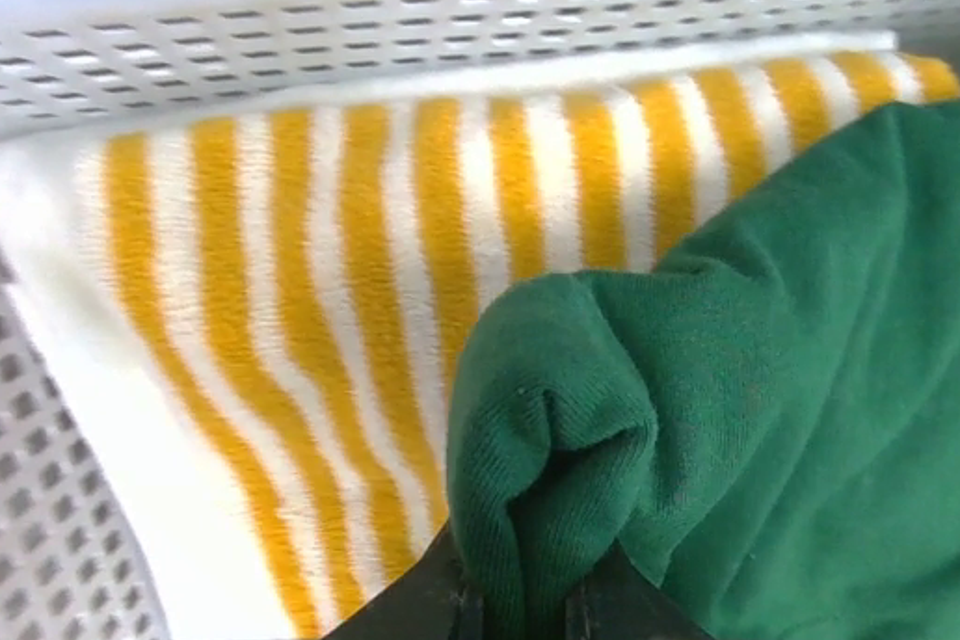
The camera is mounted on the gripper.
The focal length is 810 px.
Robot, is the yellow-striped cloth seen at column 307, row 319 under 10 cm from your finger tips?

Yes

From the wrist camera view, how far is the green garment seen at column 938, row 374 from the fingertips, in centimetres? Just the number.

9.4

